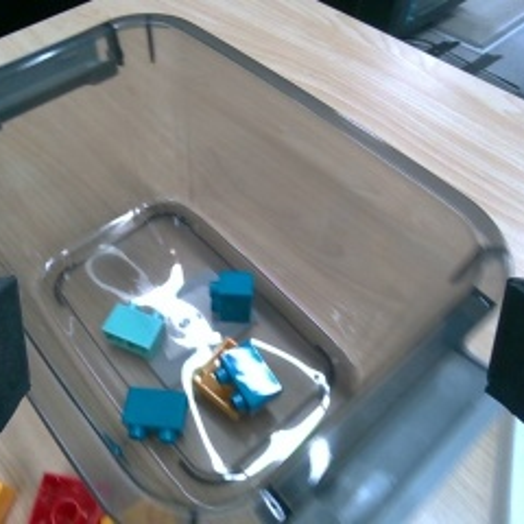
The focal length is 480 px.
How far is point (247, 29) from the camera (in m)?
0.492
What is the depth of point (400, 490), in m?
0.130
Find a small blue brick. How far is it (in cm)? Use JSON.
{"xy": [132, 328], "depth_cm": 27.1}
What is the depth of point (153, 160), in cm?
33.2
